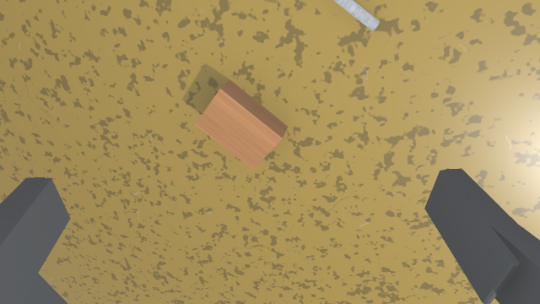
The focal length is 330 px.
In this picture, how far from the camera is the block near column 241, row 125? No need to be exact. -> About 0.18 m.
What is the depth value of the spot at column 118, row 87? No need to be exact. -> About 0.21 m.
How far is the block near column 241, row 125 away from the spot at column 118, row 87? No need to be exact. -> About 0.09 m.
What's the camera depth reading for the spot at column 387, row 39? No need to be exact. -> About 0.16 m.
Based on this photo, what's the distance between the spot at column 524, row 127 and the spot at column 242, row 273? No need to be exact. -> About 0.21 m.
